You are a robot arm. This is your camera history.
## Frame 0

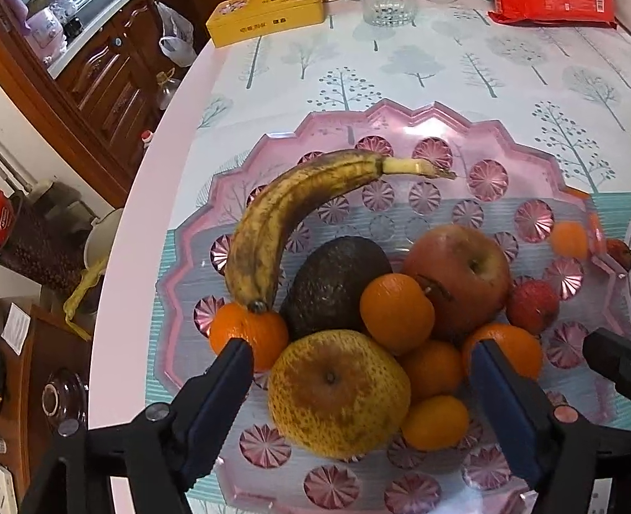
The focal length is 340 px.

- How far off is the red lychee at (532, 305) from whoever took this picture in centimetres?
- 15.6cm.
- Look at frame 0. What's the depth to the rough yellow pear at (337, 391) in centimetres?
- 14.4cm.
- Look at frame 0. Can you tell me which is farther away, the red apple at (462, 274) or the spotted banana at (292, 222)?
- The spotted banana.
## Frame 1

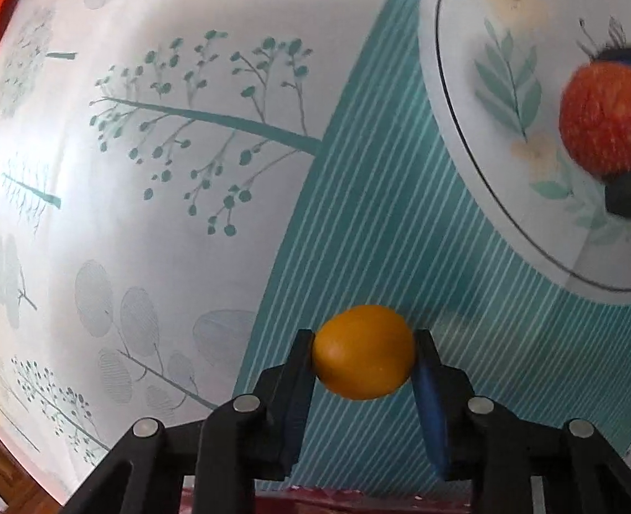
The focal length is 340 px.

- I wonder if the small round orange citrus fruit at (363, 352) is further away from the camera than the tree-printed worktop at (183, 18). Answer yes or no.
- No.
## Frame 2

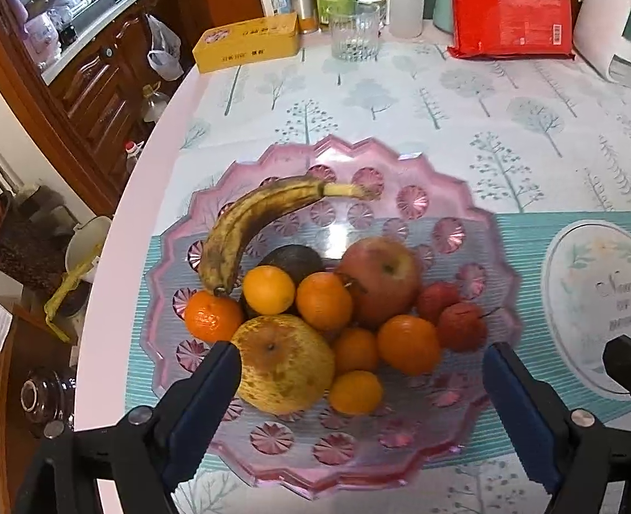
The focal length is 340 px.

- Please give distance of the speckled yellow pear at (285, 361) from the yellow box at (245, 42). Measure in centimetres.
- 52.3cm.
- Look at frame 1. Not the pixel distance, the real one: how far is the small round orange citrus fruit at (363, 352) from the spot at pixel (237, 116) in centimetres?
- 9.9cm.
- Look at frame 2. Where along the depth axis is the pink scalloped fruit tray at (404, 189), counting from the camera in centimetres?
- 28.2cm.
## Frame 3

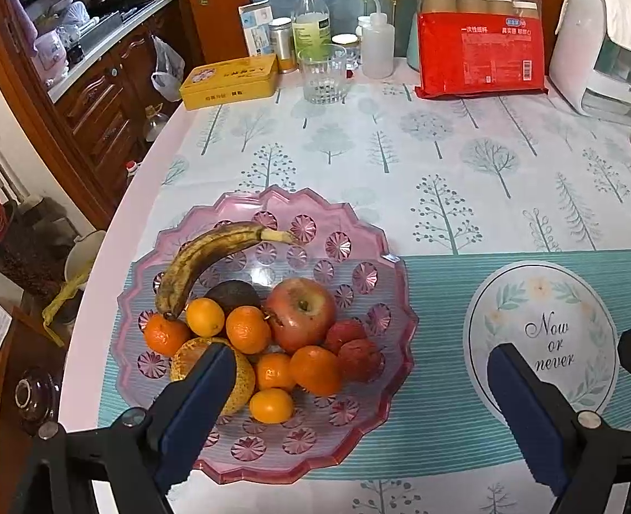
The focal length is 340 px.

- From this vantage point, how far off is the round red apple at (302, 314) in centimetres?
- 28.2cm.
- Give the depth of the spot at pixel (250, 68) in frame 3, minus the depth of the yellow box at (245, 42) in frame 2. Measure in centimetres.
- 8.1cm.
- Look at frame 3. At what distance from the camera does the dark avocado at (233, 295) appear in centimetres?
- 30.5cm.
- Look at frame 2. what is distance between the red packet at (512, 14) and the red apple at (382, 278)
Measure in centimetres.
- 52.4cm.
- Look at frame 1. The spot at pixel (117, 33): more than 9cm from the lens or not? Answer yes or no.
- Yes.
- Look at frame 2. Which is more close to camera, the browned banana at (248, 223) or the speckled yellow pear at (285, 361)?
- The speckled yellow pear.
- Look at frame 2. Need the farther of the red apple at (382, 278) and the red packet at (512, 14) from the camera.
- The red packet.
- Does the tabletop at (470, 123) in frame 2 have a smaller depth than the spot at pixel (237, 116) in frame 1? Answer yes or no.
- No.
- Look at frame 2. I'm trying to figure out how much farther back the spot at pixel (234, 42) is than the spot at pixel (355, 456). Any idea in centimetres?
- 29.9cm.
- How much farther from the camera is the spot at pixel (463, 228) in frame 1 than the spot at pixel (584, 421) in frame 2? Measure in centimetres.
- 5.9cm.
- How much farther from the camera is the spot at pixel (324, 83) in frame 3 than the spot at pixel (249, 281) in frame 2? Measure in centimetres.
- 30.5cm.
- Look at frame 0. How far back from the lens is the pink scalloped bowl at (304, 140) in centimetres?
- 23.5cm.
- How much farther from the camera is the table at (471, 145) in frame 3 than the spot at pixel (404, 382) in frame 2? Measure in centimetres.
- 23.1cm.
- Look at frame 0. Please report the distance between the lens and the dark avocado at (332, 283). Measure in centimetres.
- 19.0cm.
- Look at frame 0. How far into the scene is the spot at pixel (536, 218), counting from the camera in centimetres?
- 18.9cm.
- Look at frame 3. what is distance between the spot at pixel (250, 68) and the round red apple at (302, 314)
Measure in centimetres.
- 50.7cm.
